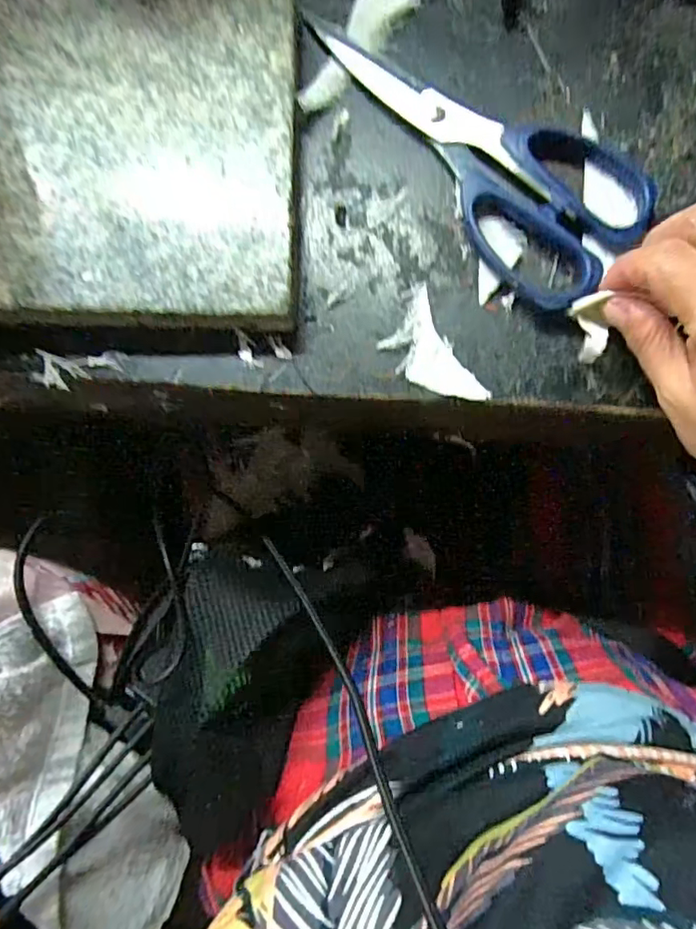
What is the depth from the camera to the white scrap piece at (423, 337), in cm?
26.3
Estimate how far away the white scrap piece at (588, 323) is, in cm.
26.2
